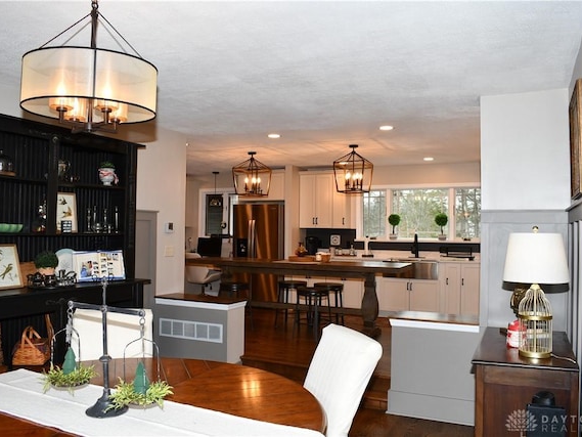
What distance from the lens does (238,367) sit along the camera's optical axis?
2407 mm

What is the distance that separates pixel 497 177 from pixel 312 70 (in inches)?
65.3

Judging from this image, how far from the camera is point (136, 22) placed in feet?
8.33

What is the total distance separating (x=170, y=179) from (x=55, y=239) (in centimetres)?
145

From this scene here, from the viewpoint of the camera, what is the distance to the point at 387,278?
747 centimetres

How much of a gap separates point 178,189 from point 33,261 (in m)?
1.81

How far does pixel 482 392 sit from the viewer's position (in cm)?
273

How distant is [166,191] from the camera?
5.24m

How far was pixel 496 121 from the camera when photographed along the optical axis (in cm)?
376

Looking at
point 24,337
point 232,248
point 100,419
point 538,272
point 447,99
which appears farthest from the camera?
point 232,248

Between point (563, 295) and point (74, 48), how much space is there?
3439mm

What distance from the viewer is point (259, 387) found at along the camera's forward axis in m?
2.12

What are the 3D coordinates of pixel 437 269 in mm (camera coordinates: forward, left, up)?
(7196, -2155, -753)

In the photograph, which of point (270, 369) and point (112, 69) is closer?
point (112, 69)

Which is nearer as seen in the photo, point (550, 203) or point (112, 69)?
point (112, 69)

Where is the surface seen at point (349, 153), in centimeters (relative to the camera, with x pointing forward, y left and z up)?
(661, -79, 89)

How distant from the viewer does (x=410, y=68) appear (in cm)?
319

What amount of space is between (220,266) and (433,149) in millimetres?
3177

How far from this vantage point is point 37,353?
340 centimetres

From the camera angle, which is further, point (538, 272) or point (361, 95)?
point (361, 95)

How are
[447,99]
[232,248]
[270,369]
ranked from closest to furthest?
[447,99]
[270,369]
[232,248]

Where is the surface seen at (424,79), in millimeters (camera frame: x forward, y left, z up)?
(3423, -939, 974)

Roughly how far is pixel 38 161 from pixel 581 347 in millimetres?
4073
